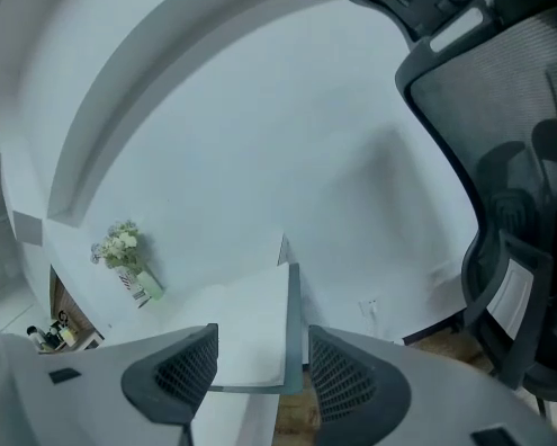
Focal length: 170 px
Say the depth of the spot at pixel x=339, y=286. Give it in meters. A rough figure will do.
Answer: approx. 0.53 metres
Find the depth of the spot at pixel x=362, y=274. Give it in meters. A rough figure will do.
Answer: approx. 0.51 metres
What's the distance from my viewpoint to the spot at pixel x=167, y=154 (meters)? A rough figure will do.
Answer: approx. 0.47 metres
Give me the range from the camera to the spot at pixel x=230, y=94. Give it in meters. A rough figure will do.
Answer: approx. 0.41 metres
